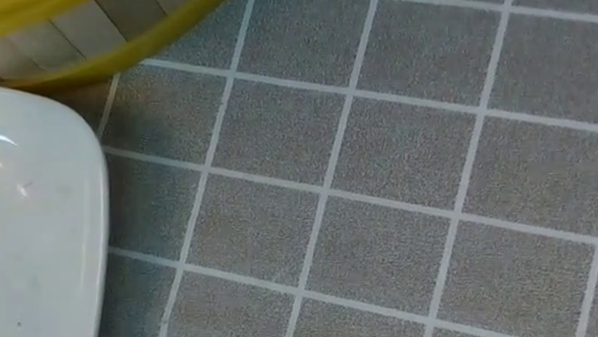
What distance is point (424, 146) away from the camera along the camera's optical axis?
388mm

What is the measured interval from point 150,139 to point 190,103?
21mm

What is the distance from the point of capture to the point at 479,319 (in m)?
0.367

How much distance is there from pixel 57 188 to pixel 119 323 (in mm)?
60

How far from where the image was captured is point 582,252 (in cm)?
36.8

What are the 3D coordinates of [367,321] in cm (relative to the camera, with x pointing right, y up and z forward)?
(2.5, -5.5, 37.3)

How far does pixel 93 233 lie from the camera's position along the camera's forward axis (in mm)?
384

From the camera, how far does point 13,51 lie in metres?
0.383

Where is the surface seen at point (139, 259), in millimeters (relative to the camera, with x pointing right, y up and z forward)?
(-61, -35, 394)

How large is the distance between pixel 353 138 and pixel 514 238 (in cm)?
6.9

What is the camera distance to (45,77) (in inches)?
16.04

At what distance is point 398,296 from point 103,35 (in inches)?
5.77

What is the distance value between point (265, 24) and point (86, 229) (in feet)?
0.350

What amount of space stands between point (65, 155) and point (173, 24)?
0.219 feet

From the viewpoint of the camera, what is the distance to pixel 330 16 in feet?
1.340

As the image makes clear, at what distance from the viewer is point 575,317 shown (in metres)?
0.361

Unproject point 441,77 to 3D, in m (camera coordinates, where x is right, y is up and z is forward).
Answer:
(0.051, 0.033, 0.394)

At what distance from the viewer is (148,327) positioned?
0.386m
